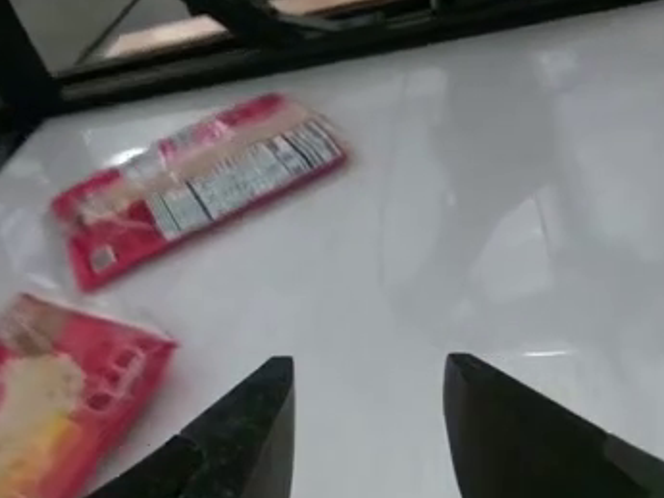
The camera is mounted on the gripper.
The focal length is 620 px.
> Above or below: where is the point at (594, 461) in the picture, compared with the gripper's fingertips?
The point at (594, 461) appears below the gripper's fingertips in the picture.
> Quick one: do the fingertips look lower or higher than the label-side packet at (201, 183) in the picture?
In the picture, the fingertips appear lower than the label-side packet at (201, 183).
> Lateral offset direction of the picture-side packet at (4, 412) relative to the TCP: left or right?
Left for the picture-side packet at (4, 412).
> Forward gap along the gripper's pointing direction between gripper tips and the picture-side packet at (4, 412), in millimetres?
About 113 millimetres, forward only.
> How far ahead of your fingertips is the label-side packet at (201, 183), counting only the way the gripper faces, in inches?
Roughly 9.5 inches.
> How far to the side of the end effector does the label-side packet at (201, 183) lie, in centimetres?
Should be 7.0 centimetres left.
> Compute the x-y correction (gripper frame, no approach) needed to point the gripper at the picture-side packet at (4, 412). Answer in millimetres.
It's 131 millimetres left and 82 millimetres down.
